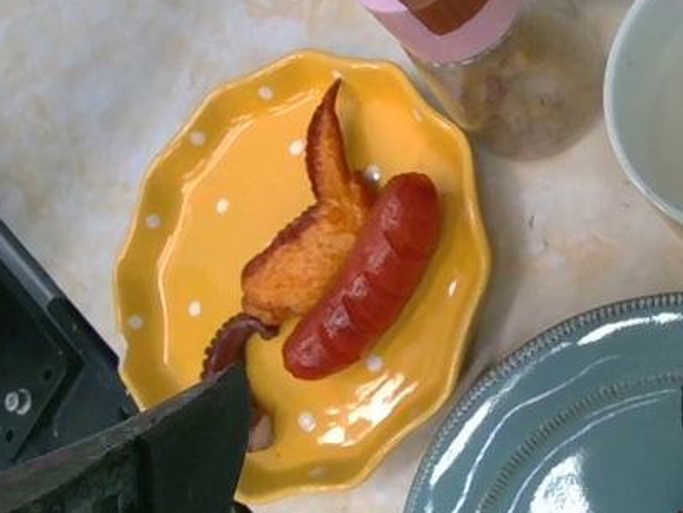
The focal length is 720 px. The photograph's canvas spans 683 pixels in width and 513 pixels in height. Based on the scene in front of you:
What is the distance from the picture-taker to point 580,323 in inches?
9.58

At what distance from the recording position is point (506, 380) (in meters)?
0.255

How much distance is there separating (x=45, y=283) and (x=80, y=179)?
0.062 meters

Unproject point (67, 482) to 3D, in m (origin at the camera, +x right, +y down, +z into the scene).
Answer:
(-0.033, 0.028, 0.094)

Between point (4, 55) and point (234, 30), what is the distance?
19.2 centimetres

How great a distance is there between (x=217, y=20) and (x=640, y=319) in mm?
283

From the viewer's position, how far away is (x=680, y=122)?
204 millimetres

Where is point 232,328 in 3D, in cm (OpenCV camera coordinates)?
(-4.6, 3.2, 33.4)

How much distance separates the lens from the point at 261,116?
362 millimetres

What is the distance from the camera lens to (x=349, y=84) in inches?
12.87

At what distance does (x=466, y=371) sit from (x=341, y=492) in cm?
7.7

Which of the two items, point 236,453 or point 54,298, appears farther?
point 54,298

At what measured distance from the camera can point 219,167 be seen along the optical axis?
37.2cm

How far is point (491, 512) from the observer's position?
256 millimetres

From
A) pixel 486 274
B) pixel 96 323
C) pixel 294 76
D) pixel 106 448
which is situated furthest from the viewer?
pixel 96 323

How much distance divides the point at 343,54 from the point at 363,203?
0.300ft

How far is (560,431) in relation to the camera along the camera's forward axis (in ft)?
0.814

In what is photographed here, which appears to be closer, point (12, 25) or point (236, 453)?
point (236, 453)

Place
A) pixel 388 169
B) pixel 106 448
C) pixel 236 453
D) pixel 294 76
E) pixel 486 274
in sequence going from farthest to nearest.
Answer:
pixel 294 76
pixel 388 169
pixel 486 274
pixel 236 453
pixel 106 448

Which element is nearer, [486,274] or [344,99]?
[486,274]

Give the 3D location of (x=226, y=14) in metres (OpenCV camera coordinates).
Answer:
(-0.058, -0.128, 0.406)

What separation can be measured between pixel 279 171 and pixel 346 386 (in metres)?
0.108

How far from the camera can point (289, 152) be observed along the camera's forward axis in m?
0.350
